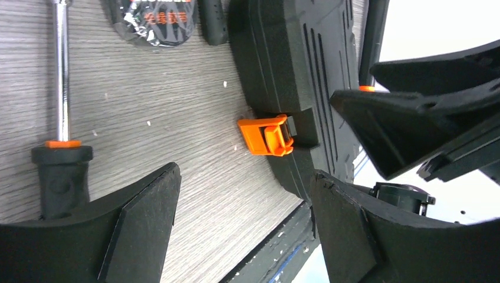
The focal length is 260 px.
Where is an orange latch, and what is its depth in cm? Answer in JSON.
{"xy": [266, 141], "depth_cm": 24.0}
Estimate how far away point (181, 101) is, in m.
0.192
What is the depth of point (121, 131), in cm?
15.9
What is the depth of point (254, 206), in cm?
28.7
